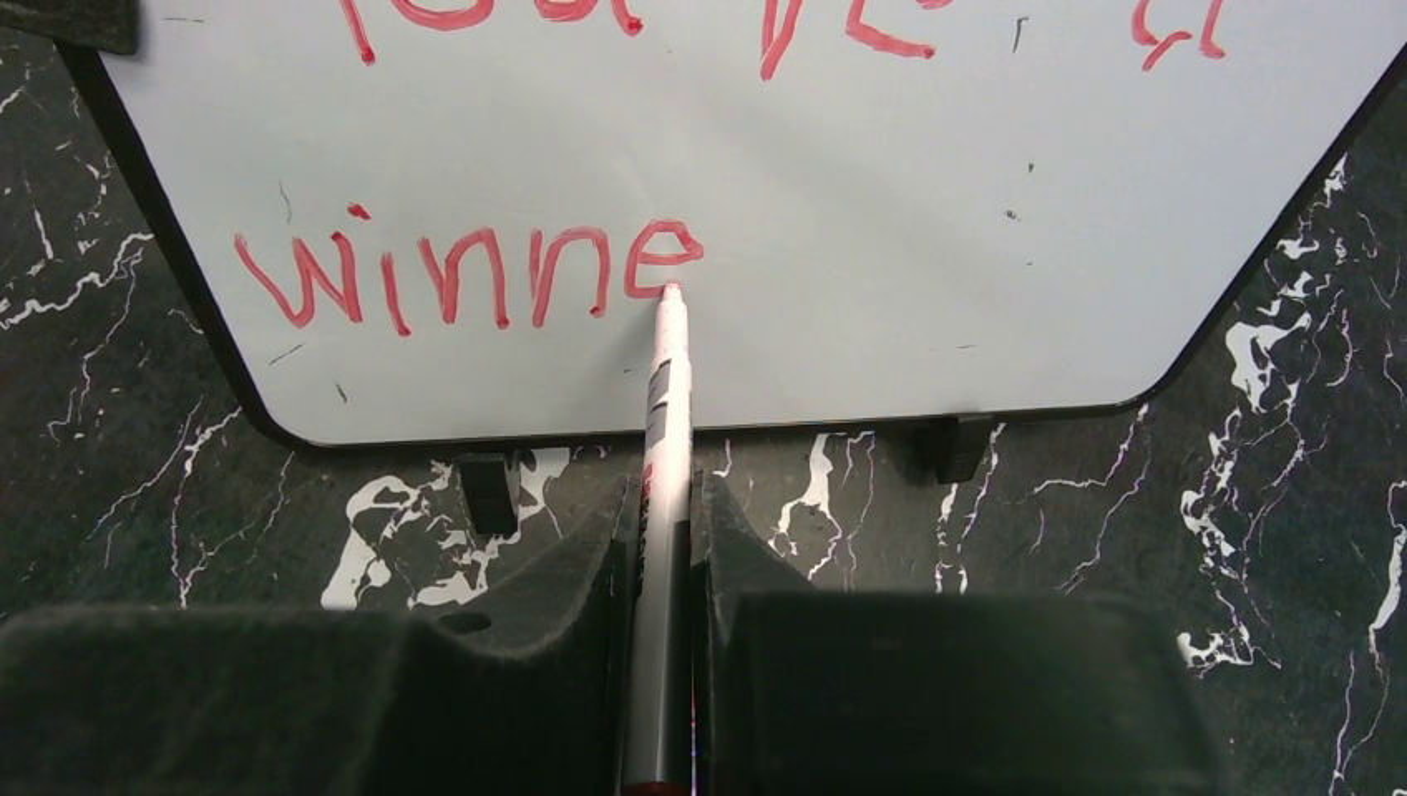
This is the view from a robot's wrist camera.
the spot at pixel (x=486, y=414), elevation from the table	3.1 centimetres
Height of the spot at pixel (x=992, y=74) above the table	12.3 centimetres
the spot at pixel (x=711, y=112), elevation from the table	11.1 centimetres
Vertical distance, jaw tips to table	10.3 centimetres
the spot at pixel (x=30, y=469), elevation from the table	0.0 centimetres
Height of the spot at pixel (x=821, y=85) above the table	11.7 centimetres
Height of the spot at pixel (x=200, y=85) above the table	11.0 centimetres
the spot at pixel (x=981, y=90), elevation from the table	11.9 centimetres
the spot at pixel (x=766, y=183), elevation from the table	9.8 centimetres
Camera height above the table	25.2 centimetres
